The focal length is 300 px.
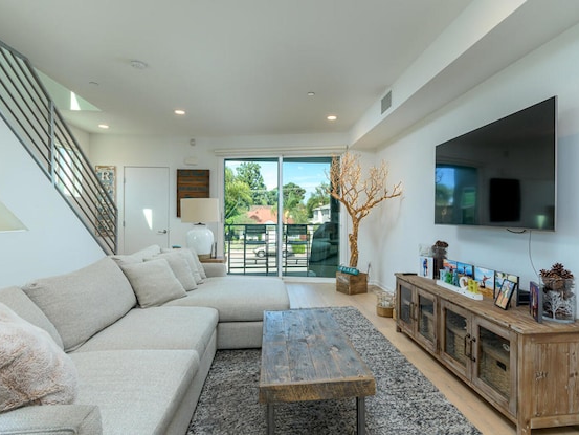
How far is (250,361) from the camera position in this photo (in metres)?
2.31

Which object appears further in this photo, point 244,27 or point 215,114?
point 215,114

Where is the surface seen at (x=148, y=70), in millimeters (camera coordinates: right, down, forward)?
(-1398, -1444, 2871)

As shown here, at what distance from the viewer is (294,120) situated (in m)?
4.43

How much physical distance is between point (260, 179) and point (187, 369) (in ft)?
13.8

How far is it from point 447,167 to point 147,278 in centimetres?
277

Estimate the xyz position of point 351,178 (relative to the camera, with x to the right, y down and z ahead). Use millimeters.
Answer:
(954, -605, 4733)

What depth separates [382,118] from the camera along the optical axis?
141 inches

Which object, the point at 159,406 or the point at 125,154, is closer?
the point at 159,406

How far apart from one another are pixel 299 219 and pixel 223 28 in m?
3.44

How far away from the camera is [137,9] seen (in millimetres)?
2020

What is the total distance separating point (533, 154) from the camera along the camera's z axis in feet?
6.30

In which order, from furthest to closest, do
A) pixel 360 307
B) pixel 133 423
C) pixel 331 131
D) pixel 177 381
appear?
pixel 331 131, pixel 360 307, pixel 177 381, pixel 133 423

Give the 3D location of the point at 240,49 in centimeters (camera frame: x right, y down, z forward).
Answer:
(-43, -143, 254)

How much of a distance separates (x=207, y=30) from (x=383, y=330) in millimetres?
3101

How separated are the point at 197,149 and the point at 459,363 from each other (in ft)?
15.9

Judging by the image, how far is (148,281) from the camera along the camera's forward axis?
7.48 ft

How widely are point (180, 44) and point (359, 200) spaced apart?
352 cm

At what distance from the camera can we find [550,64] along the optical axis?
79.8 inches

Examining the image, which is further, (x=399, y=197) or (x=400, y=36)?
(x=399, y=197)

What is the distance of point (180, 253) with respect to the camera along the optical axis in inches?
118

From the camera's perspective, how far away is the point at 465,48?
210 centimetres

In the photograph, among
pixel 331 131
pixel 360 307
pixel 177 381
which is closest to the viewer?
pixel 177 381
